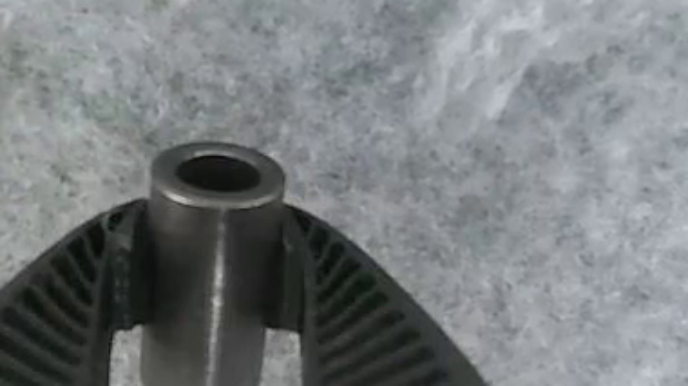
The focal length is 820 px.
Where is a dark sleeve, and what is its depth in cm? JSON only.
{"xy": [212, 296], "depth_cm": 11.2}
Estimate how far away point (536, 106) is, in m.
0.13
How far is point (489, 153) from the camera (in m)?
0.13
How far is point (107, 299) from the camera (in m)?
0.11
